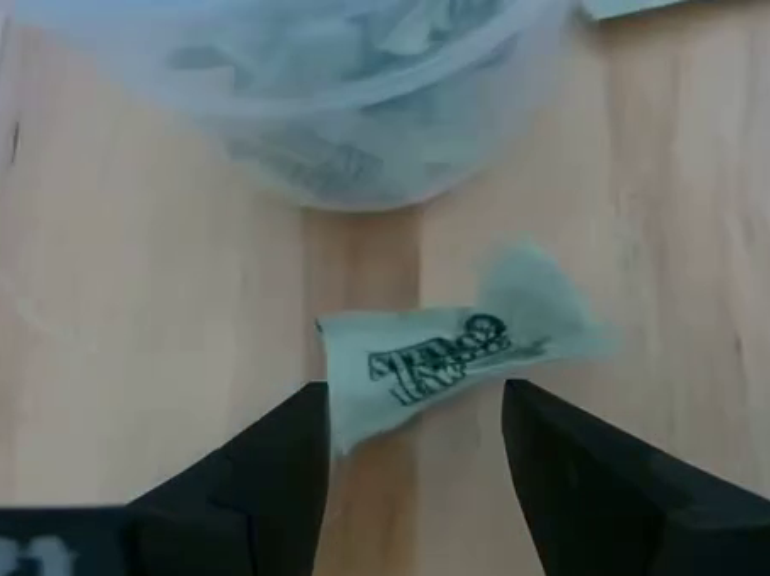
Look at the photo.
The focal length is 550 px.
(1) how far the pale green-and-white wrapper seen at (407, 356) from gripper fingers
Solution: about 1.1cm
